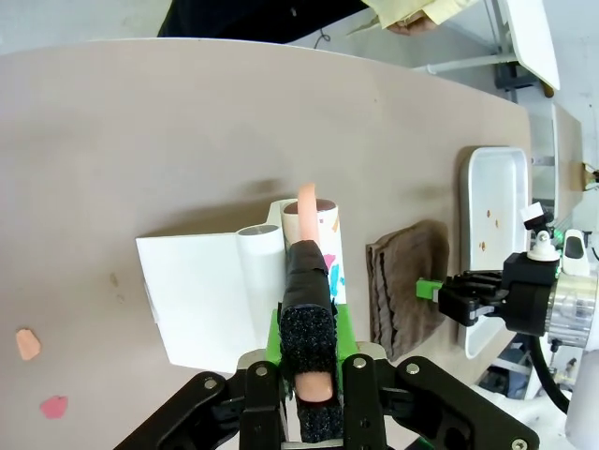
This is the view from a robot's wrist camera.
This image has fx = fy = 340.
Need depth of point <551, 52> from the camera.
97.7 cm

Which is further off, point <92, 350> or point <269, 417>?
point <92, 350>

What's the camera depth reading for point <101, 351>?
21.1 cm

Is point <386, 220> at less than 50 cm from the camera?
yep

